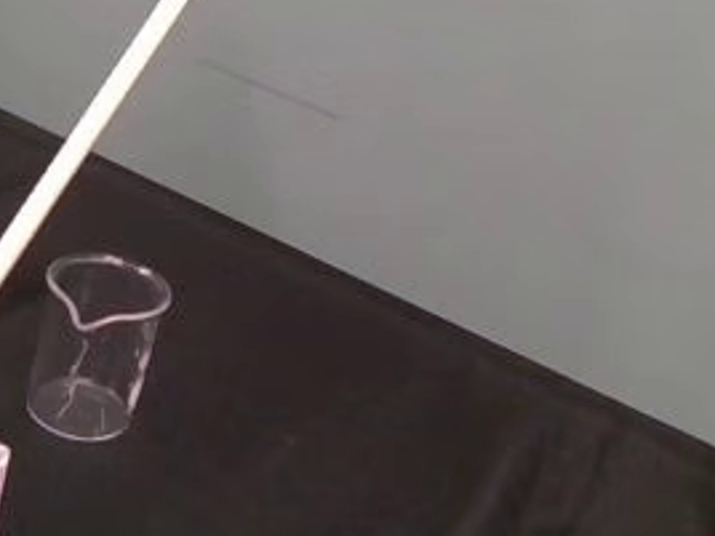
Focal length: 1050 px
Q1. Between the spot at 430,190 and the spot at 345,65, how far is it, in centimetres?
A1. That's roughly 11.0 centimetres.

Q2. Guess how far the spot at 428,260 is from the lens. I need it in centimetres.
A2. Estimated at 79.1 centimetres.

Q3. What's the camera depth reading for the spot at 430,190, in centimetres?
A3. 77.2 centimetres or so.

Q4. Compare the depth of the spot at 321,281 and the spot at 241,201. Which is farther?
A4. The spot at 241,201 is further.

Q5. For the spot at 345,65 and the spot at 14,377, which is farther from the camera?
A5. My answer is the spot at 345,65.

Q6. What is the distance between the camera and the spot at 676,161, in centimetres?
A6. Estimated at 70.7 centimetres.

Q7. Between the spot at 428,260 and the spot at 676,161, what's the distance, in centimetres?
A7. 19.3 centimetres or so.

